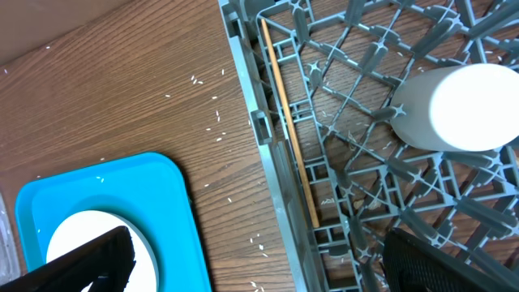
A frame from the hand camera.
In gripper coordinates, the vertical delta from the gripper's pointing axis to the white cup is 0.9 inches up.
From the hand's current position, the white cup is to the right.
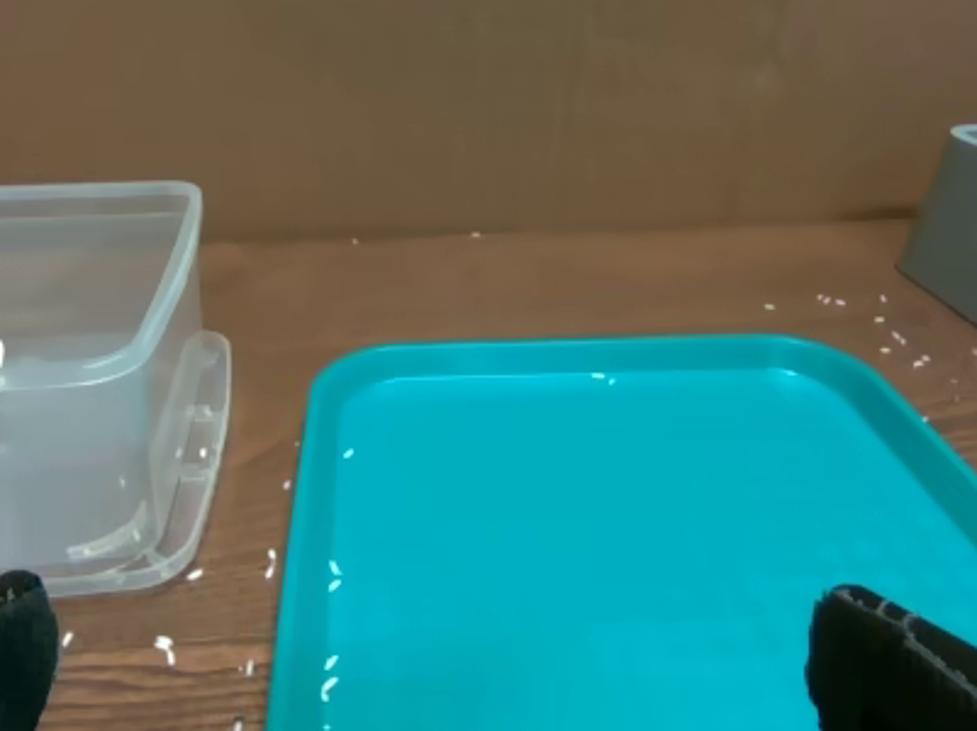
From the hand's current position, the tub seen at (20, 444) is to the left.
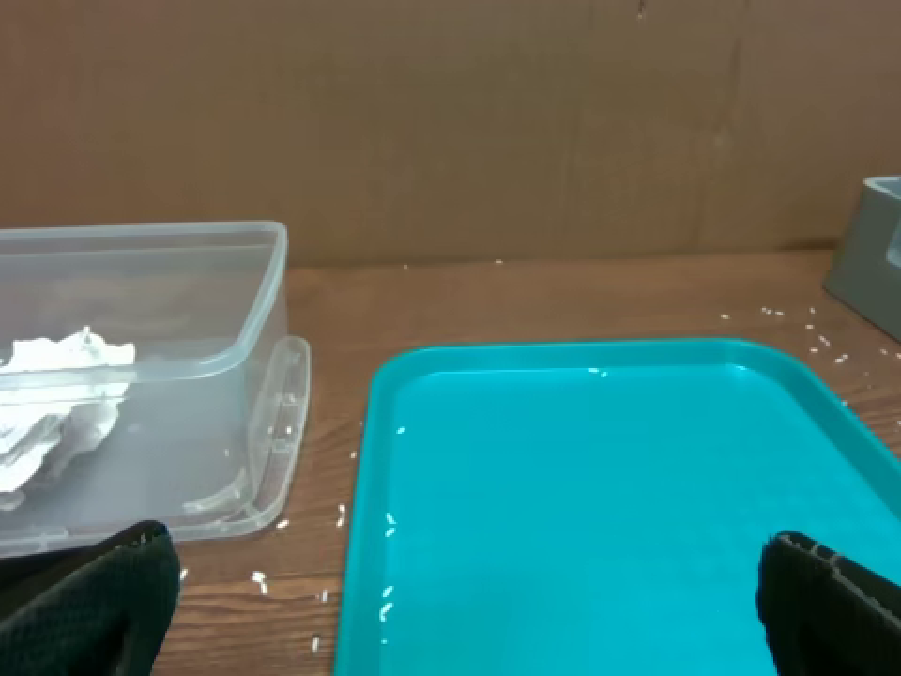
From the hand's current position, the tub seen at (228, 378) is to the left.
